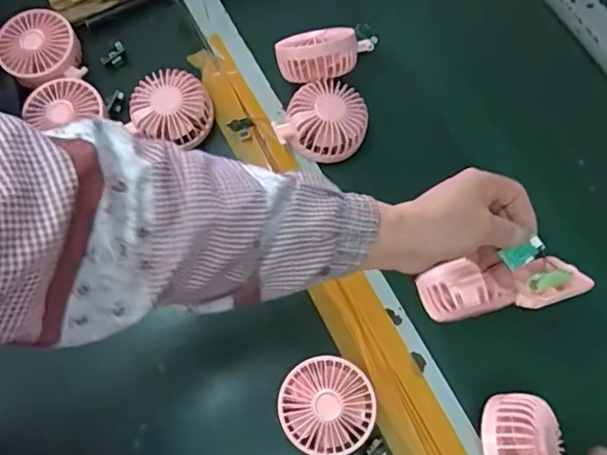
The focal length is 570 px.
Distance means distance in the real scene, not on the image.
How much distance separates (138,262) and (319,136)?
1.113ft

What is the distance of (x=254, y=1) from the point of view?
74.7 cm

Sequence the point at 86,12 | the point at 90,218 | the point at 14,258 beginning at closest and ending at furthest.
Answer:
the point at 14,258
the point at 90,218
the point at 86,12

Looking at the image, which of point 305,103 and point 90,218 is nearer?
point 90,218

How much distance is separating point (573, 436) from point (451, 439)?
0.12 metres

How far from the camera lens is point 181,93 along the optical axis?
0.62 meters

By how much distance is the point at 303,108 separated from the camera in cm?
62.7

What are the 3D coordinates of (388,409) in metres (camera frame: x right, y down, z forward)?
(0.083, 0.180, 0.559)

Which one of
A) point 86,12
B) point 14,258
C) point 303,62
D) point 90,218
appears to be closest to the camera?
point 14,258

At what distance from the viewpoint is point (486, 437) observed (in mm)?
483

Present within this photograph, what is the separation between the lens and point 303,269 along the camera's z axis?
35.1 centimetres

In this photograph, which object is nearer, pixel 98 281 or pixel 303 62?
pixel 98 281

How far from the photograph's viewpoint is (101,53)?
0.68 m

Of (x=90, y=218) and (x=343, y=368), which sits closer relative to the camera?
(x=90, y=218)

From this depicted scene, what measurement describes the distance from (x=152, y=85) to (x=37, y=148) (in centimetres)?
38.9

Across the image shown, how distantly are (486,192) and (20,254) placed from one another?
0.31 metres

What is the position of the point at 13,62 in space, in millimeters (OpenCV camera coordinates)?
(-335, -191, 647)

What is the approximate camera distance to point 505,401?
1.654 ft

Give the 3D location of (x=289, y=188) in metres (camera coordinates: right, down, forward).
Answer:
(-0.009, -0.024, 0.352)

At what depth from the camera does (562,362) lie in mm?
571

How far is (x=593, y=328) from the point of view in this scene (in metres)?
0.58

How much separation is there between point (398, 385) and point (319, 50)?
355 mm

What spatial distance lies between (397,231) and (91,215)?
195 mm
